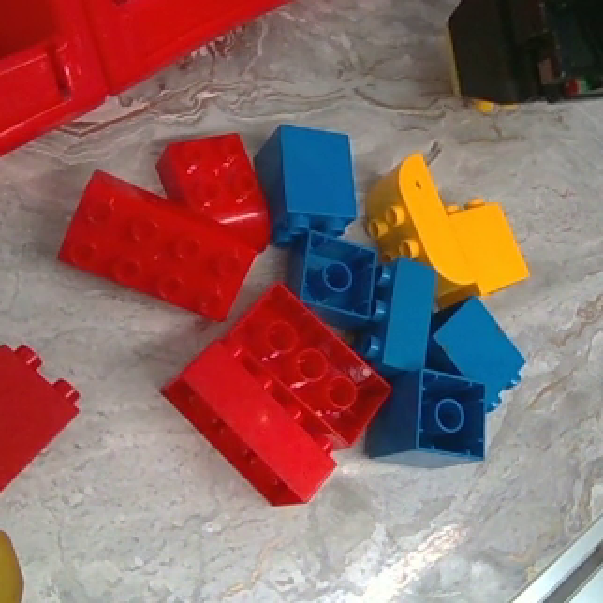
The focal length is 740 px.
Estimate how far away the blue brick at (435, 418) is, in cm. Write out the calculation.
Physical size ≈ 4.3 cm
Edges: (377, 418), (484, 418)
Apparent size = 484 - 377 = 107 px
Distance = focal length × physical size / apparent size = 740 × 4.3 / 107 = 29.7 cm
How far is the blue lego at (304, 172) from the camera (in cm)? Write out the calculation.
Physical size ≈ 4.3 cm
Edges: (299, 128), (311, 230)
Apparent size = √((311 - 299)² + (230 - 128)²) = 103 px
Distance = focal length × physical size / apparent size = 740 × 4.3 / 103 = 30.9 cm
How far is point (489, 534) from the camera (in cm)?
32.7
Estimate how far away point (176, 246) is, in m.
0.26
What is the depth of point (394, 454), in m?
0.29
